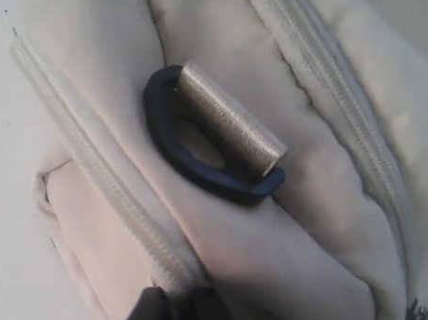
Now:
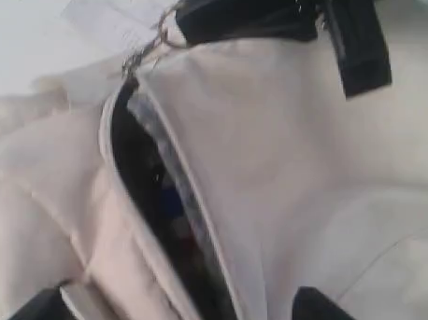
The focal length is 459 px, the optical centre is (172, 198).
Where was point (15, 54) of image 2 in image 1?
out of view
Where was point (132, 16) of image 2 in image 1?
out of view
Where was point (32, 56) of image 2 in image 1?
out of view
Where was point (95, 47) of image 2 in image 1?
out of view
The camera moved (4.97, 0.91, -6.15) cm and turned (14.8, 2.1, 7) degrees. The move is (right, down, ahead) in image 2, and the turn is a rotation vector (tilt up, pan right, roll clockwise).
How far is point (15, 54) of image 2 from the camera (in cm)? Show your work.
In image 1: out of view, so can't triangulate
Estimated depth ≈ 46.4 cm
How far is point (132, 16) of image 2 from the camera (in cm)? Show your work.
In image 1: out of view, so can't triangulate
Estimated depth ≈ 52.8 cm
